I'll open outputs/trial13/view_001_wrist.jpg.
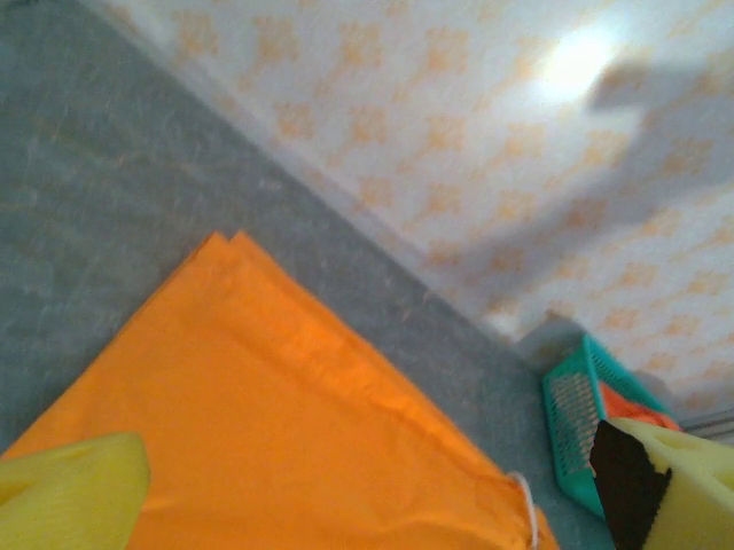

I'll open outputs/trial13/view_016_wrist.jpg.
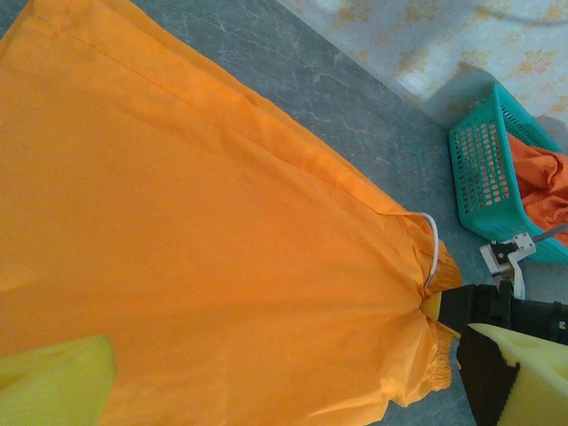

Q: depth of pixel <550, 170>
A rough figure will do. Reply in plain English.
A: Relative to the camera, pixel <550, 170> sits at a depth of 63 cm.
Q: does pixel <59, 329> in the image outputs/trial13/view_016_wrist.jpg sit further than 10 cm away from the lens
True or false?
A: True
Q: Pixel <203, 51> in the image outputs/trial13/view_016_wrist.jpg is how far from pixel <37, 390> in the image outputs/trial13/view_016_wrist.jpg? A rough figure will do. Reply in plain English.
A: The distance of pixel <37, 390> in the image outputs/trial13/view_016_wrist.jpg from pixel <203, 51> in the image outputs/trial13/view_016_wrist.jpg is about 35 cm.
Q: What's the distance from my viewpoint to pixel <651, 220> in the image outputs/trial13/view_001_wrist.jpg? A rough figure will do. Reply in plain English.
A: The range from the camera to pixel <651, 220> in the image outputs/trial13/view_001_wrist.jpg is 59 cm.
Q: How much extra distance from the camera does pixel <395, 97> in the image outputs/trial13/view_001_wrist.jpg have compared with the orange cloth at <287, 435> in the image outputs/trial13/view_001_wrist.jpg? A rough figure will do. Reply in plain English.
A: The camera's distance to pixel <395, 97> in the image outputs/trial13/view_001_wrist.jpg is greater than its distance to the orange cloth at <287, 435> in the image outputs/trial13/view_001_wrist.jpg by 17 cm.
